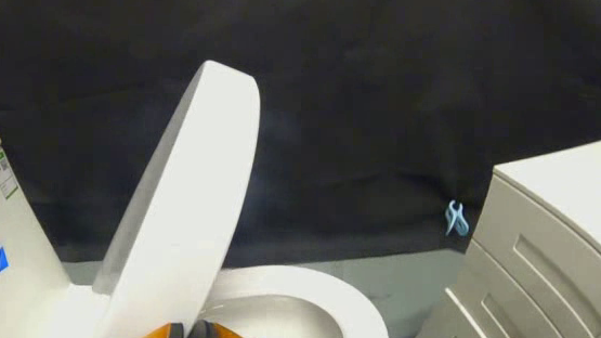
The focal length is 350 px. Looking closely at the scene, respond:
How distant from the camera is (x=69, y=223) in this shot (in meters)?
0.995

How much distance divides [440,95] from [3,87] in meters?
1.316

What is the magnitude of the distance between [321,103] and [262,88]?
0.561 feet

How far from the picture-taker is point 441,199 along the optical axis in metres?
1.238

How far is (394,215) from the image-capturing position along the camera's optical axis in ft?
4.018

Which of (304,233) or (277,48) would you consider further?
(304,233)

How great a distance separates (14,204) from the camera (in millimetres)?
379

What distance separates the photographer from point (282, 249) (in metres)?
1.186

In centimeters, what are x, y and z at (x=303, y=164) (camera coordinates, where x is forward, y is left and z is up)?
(105.7, -1.1, 1.7)

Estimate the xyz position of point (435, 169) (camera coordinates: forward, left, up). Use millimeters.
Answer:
(1170, -474, 3)

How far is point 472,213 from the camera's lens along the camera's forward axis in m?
1.290

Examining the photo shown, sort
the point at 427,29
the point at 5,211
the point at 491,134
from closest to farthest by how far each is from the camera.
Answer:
the point at 5,211
the point at 427,29
the point at 491,134

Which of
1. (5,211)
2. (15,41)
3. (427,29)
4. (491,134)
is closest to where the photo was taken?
(5,211)

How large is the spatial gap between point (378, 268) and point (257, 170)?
55.0cm

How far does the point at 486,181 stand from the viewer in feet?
4.037

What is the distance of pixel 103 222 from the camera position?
1.015 m

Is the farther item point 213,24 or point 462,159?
point 462,159

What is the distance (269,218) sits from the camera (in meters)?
1.121

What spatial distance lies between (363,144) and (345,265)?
17.85 inches

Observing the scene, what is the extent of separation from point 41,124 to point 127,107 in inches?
10.97

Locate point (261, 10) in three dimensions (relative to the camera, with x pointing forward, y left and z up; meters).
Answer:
(0.825, 0.072, 0.464)

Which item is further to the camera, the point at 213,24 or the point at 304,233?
the point at 304,233

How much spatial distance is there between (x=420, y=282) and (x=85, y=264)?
1.173 meters
